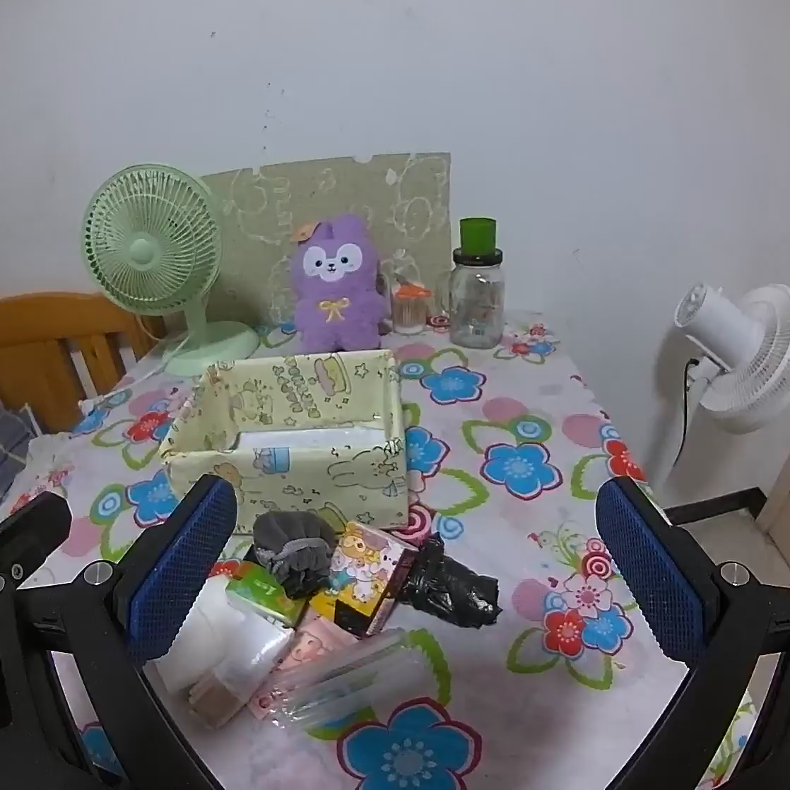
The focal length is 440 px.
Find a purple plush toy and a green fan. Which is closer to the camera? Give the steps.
Purple plush toy: at (341, 309), depth ≈ 61.9 cm
Green fan: at (149, 236), depth ≈ 46.2 cm
Compare the depths: 46.2 < 61.9
Answer: green fan
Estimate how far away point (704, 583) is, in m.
0.060
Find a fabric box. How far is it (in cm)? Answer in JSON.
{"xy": [298, 431], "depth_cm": 45.5}
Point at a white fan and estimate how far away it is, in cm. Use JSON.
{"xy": [757, 341], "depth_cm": 57.2}
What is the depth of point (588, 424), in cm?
46.6
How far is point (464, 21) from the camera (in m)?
0.539
